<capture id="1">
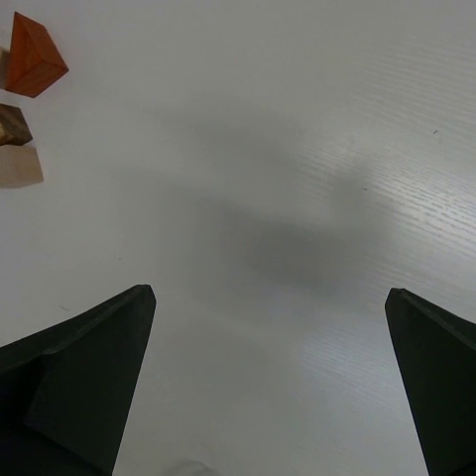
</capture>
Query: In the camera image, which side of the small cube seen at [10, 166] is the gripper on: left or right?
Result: Right
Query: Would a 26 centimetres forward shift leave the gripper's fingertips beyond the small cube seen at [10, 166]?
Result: Yes
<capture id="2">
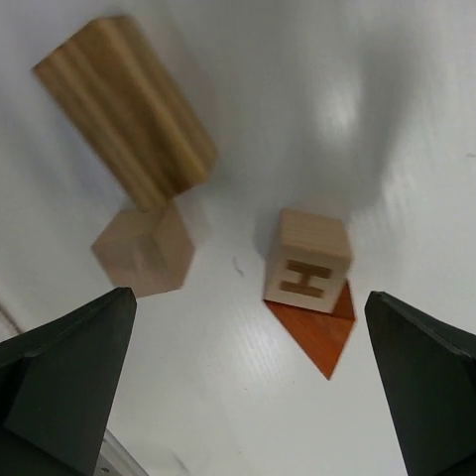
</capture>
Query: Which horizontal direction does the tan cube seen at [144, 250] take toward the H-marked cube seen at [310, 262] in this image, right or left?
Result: Right
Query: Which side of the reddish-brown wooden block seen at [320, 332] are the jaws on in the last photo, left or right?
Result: Left
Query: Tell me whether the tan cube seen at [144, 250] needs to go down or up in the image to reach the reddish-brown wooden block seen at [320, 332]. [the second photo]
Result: Down
